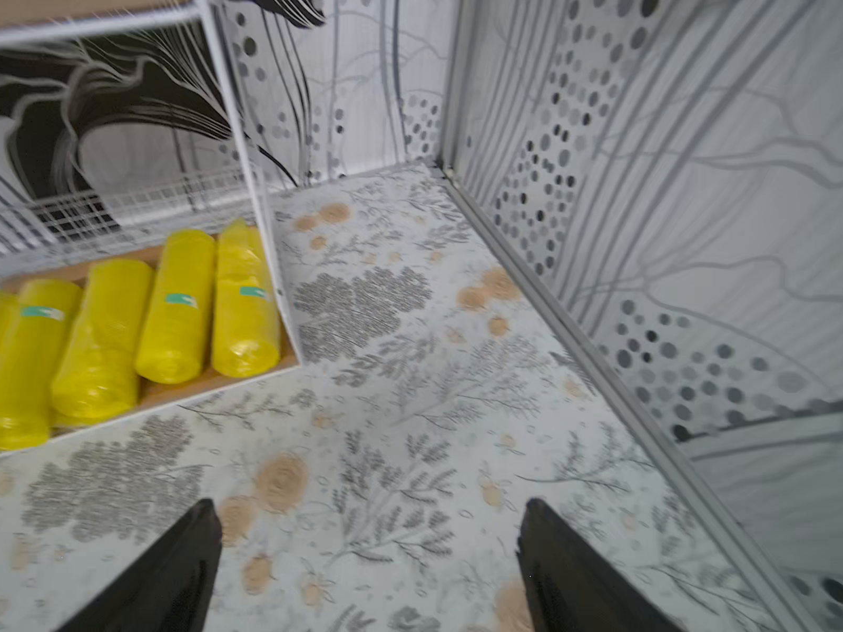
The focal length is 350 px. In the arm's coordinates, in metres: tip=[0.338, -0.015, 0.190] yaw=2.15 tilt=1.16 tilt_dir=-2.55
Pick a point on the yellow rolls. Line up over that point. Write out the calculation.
Yellow rolls: at (97, 339)
Where the gripper would land: (377, 586)
Gap right in the image ≈ -0.218 m
Gap up in the image ≈ 0.139 m
Image right, in the arm's axes = (cos(yaw), sin(yaw)) = (cos(2.15), sin(2.15)) = (-0.547, 0.837)
Image up, in the arm's axes = (-sin(yaw), cos(yaw)) = (-0.837, -0.547)
Move = gap right · image right + gap up · image up = -0.218 · (-0.547, 0.837) + 0.139 · (-0.837, -0.547) = (0.003, -0.258) m
Goal = tip + move = (0.338, -0.015) + (0.003, -0.258) = (0.341, -0.273) m
Distance to move = √(0.003² + (-0.258)²) = 0.258 m
Lined up to begin with (within 0.02 m)? 0.258 ≥ 0.02, so no
